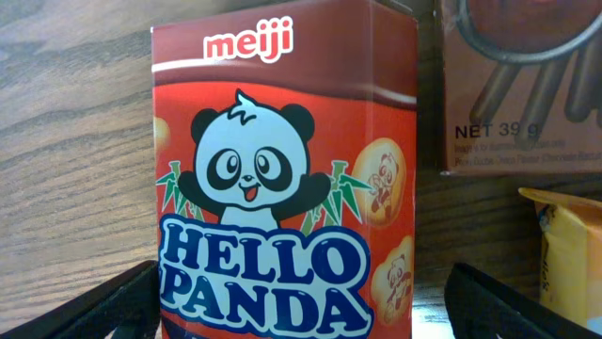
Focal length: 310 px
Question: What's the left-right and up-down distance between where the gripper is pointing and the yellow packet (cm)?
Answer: Right 7 centimeters / up 3 centimeters

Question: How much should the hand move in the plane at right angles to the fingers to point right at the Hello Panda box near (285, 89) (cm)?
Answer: Left 0 centimeters / up 6 centimeters

